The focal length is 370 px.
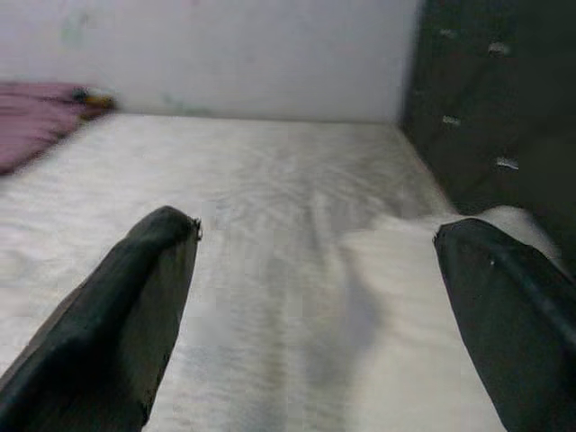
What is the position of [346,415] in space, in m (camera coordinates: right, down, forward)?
(0.070, 0.248, 0.450)

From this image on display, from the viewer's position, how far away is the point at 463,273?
90 mm

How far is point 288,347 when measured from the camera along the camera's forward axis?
52.7cm

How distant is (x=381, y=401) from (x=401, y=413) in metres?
0.03

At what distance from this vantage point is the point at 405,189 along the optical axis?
0.91 meters

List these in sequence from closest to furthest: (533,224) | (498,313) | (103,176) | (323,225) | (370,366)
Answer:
(498,313), (370,366), (533,224), (323,225), (103,176)

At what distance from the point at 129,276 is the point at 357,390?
364 mm

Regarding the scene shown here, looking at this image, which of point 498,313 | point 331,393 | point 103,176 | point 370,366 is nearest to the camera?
point 498,313

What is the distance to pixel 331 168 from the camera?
994 millimetres

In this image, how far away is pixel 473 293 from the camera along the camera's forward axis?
85 millimetres

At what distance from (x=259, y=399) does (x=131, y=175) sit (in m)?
0.68

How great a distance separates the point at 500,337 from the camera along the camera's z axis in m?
0.07

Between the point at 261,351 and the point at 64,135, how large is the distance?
971mm

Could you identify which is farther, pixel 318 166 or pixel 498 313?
pixel 318 166

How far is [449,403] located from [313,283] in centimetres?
35.2

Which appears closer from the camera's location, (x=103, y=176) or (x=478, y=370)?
(x=478, y=370)

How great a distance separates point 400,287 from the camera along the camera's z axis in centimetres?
42.6

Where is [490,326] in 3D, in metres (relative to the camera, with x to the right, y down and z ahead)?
(0.043, 0.024, 0.078)

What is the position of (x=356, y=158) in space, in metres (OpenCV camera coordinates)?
(0.195, -0.155, 1.050)

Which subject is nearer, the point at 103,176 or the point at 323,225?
the point at 323,225

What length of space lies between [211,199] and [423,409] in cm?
64.8

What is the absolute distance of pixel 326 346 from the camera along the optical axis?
1.749ft

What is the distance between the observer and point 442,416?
29.2 cm
